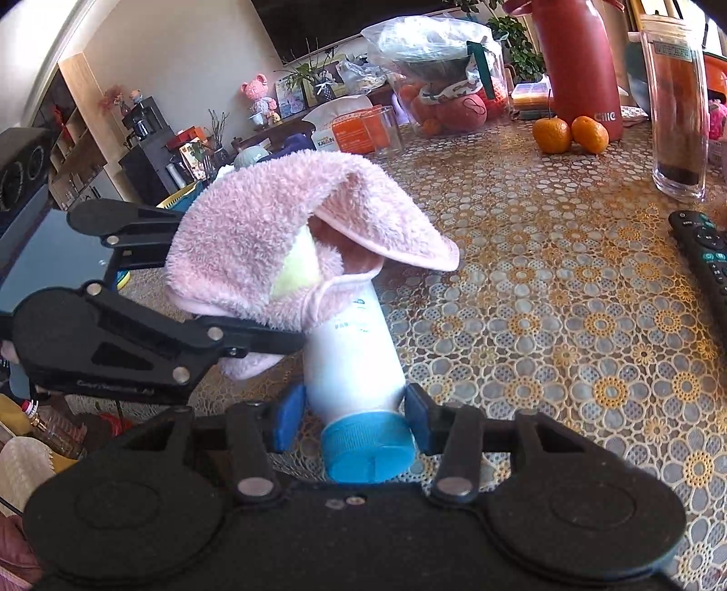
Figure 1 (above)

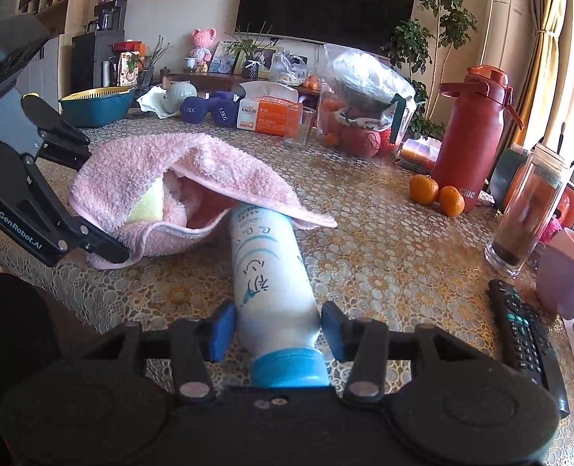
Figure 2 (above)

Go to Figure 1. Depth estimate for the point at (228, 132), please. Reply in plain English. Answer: The point at (228, 132) has a depth from the camera of 2194 mm.
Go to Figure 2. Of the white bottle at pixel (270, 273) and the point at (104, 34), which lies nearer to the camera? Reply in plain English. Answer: Comparing the white bottle at pixel (270, 273) with the point at (104, 34), the nearer to the camera is the white bottle at pixel (270, 273).
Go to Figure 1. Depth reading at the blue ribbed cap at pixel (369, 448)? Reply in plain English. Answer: Along the camera's viewing axis, the blue ribbed cap at pixel (369, 448) is 113 mm out.
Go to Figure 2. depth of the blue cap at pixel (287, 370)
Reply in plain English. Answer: In camera coordinates, the blue cap at pixel (287, 370) has a depth of 112 mm.
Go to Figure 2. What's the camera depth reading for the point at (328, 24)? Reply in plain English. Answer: The range from the camera to the point at (328, 24) is 1526 mm.
